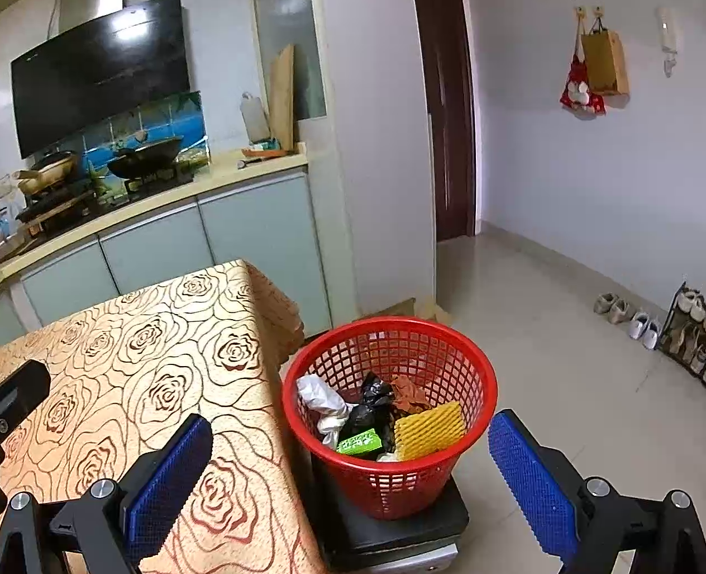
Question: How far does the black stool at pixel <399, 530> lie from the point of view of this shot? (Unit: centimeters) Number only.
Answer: 33

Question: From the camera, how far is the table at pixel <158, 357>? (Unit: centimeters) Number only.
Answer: 38

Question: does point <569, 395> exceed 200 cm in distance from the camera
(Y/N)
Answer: N

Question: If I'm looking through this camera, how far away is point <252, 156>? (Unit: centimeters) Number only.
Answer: 114

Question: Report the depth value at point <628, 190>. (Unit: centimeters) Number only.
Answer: 126

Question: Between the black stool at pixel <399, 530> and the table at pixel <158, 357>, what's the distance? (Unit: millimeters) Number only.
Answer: 367

